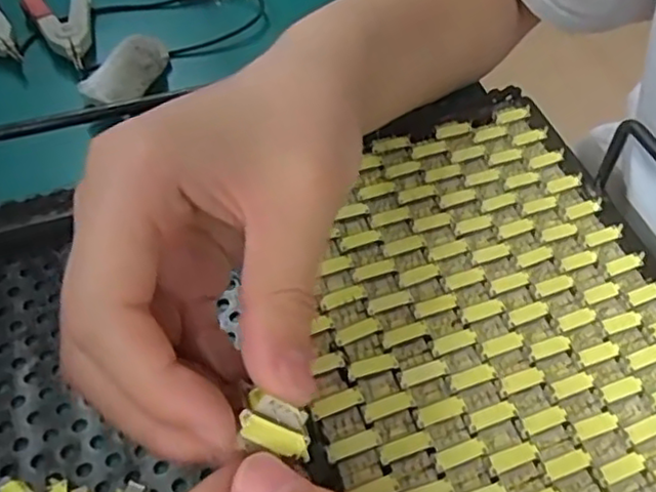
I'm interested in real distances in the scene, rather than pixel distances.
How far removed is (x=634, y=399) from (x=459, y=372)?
0.067m

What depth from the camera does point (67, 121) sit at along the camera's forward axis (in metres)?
0.285

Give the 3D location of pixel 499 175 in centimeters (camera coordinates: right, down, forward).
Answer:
(8.4, -3.4, 31.5)

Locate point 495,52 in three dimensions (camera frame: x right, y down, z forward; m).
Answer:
(0.094, -0.108, 0.360)

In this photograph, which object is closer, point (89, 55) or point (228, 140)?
point (228, 140)

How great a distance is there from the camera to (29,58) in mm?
400

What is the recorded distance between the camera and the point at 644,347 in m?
0.259

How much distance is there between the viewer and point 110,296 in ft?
0.534

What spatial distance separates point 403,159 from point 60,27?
8.77 inches

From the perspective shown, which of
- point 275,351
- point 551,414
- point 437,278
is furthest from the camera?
point 437,278

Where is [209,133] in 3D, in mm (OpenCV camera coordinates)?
(-32, -31, 184)

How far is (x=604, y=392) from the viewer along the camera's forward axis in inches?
9.83

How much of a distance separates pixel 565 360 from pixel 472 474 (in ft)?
0.197

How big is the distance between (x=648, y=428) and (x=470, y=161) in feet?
0.471

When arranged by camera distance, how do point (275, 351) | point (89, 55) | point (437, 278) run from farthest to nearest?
1. point (89, 55)
2. point (437, 278)
3. point (275, 351)

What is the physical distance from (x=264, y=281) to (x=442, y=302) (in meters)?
0.113

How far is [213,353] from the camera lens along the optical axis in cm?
20.4

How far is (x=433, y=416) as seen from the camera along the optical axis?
0.809 feet

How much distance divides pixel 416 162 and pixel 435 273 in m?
0.064

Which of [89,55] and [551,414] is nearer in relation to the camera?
[551,414]

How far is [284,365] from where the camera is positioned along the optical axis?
17.8 cm

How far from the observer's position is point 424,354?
0.859 feet

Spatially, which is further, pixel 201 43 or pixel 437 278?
pixel 201 43
